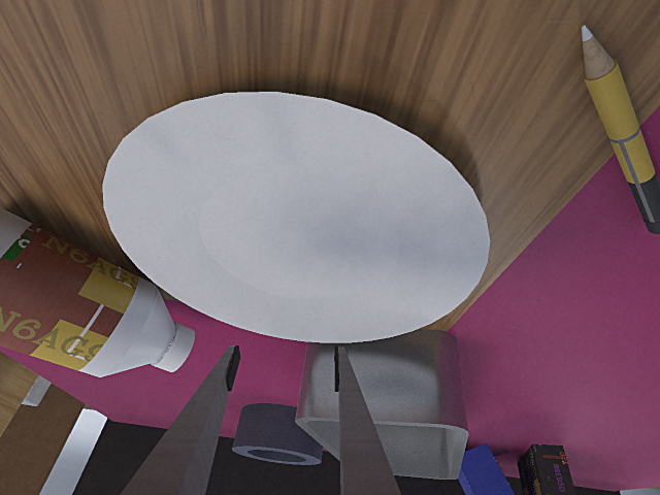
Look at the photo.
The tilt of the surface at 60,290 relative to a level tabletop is 78°.
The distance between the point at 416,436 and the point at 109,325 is 34 cm.
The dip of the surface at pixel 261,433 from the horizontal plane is 90°.
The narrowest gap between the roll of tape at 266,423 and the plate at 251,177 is 23 cm.
